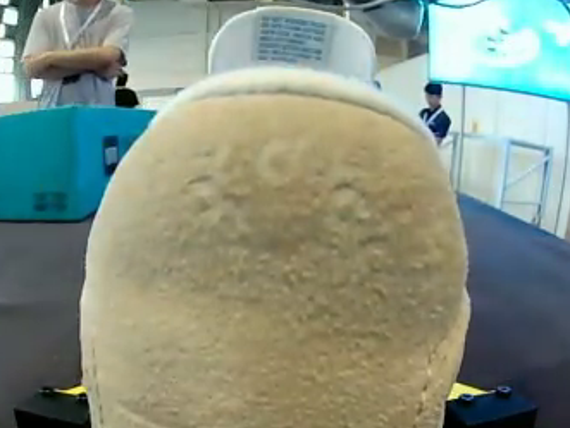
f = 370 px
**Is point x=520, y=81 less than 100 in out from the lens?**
yep

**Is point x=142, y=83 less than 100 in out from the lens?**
nope

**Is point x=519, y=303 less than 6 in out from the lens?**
nope

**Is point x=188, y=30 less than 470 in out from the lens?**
yep

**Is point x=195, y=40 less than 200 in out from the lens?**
nope

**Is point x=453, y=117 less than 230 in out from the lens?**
yep

